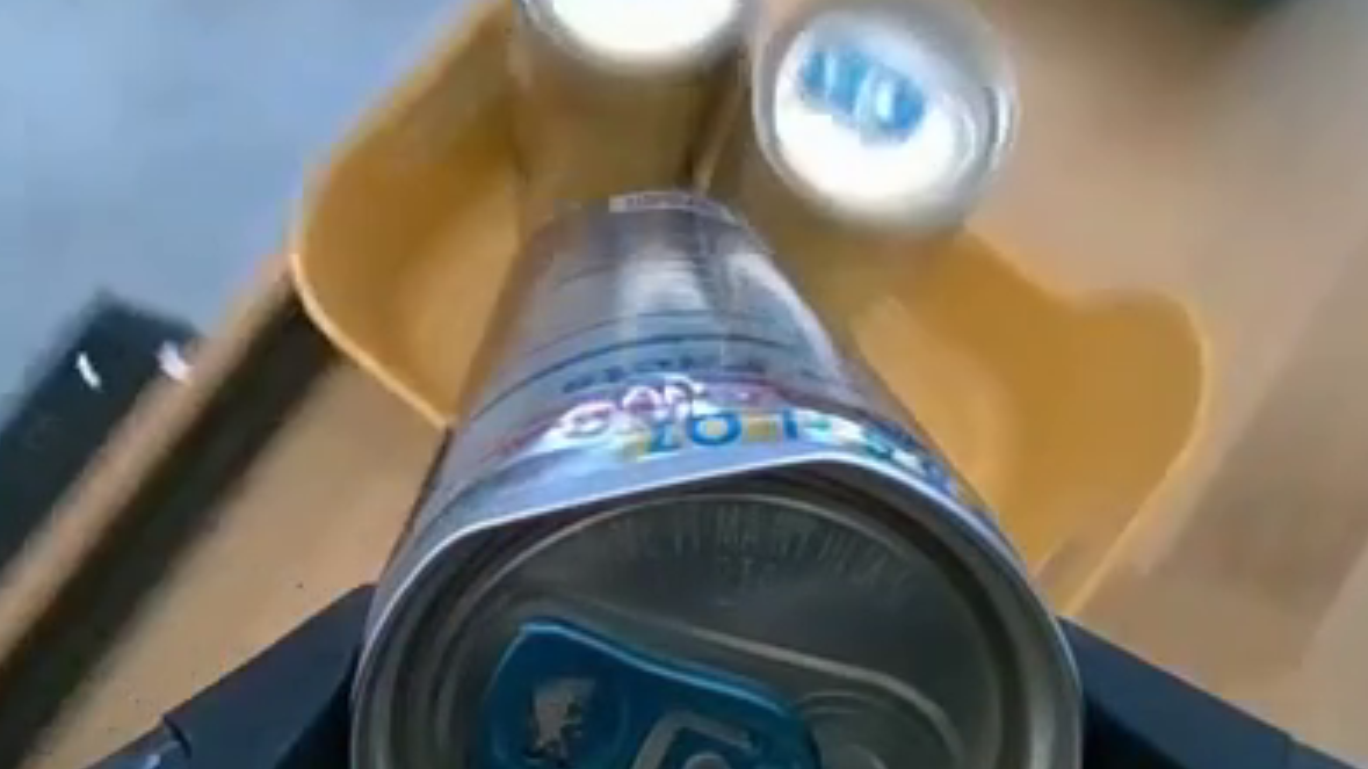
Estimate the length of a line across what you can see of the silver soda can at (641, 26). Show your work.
Actual span ~ 4.7 cm
Opposite edges: (514, 29), (751, 24)
Span in pixels = sqrt((751 - 514)**2 + (29 - 24)**2) = 237 px
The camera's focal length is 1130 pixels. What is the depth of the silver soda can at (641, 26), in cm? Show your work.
Depth = focal length * actual span / span in pixels = 1130 * 4.7 / 237 = 22.4 cm
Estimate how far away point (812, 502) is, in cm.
8.1
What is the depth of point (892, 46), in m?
0.222
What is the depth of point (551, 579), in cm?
8.3
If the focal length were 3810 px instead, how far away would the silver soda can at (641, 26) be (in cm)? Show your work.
Depth = focal length * actual span / span in pixels = 3810 * 4.7 / 237 = 75.6 cm
